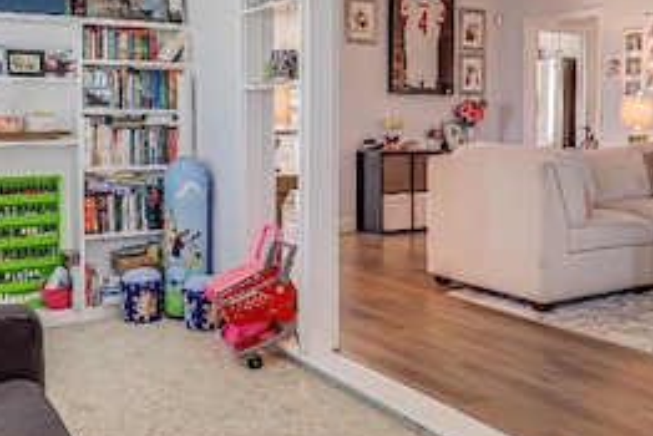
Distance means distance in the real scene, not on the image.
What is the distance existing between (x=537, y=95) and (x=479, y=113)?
916 mm

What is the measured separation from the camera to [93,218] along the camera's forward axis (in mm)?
4594

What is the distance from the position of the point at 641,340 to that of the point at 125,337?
2.57m

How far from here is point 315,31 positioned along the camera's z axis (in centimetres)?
352

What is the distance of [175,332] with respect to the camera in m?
4.28

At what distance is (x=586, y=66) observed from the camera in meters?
9.07

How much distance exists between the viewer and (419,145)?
25.8 ft

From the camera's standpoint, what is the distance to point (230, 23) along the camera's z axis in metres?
4.25

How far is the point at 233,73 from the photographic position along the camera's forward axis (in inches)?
167

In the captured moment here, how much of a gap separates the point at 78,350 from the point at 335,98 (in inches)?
68.9

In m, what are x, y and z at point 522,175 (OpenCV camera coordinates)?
(1.12, -0.26, 4.55)

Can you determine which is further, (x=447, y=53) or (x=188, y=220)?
(x=447, y=53)

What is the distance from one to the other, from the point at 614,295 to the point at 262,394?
98.8 inches

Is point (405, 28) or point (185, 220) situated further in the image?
point (405, 28)

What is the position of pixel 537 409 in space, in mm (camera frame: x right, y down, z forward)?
(804, 715, 3124)

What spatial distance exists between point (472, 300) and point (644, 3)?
417 centimetres

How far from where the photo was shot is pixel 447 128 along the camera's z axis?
8.05 meters

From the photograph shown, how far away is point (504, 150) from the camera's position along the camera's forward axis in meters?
4.86

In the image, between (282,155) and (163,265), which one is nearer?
(163,265)

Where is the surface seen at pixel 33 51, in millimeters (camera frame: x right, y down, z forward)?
(-1647, -951, 4440)

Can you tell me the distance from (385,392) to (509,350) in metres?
0.86
